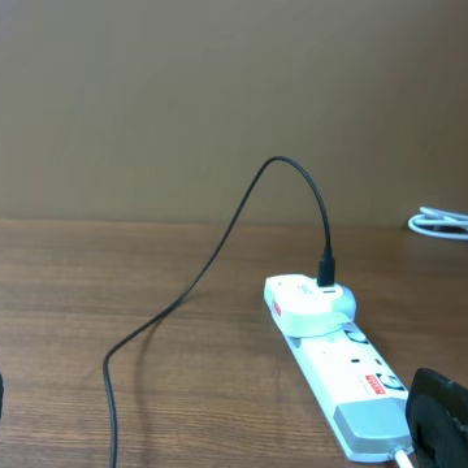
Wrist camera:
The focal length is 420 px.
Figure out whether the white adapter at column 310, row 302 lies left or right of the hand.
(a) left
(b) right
(b)

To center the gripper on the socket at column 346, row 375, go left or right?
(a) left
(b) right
(b)

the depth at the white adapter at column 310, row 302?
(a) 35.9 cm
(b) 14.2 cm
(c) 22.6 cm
(a)

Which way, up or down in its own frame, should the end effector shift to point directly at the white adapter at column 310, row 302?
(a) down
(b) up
(a)

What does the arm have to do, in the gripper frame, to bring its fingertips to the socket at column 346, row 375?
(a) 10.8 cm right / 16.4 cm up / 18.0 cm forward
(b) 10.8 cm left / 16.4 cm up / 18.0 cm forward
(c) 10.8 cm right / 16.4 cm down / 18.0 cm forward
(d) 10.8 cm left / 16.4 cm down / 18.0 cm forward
(c)

